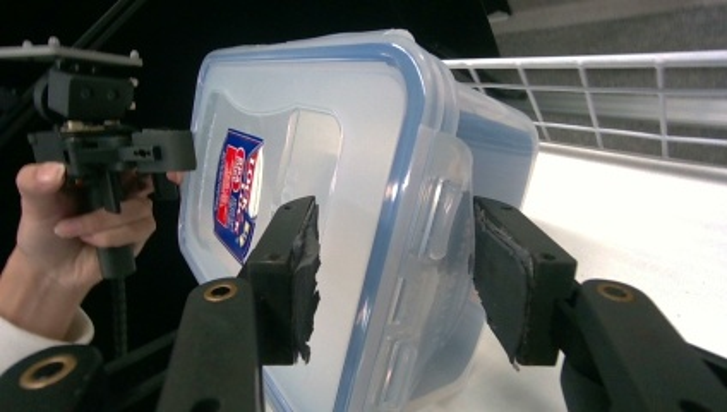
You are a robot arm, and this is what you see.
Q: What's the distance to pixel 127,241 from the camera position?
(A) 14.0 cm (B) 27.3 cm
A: (B)
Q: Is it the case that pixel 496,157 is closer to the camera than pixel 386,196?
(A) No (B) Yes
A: (A)
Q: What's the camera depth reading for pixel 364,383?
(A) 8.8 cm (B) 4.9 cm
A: (A)
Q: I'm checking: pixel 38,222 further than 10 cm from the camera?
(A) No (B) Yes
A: (B)
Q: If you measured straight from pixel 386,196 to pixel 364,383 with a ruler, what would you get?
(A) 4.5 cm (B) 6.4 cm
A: (A)
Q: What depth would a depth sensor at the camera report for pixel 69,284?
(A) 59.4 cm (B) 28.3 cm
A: (B)
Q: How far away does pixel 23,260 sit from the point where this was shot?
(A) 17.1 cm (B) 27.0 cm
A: (B)
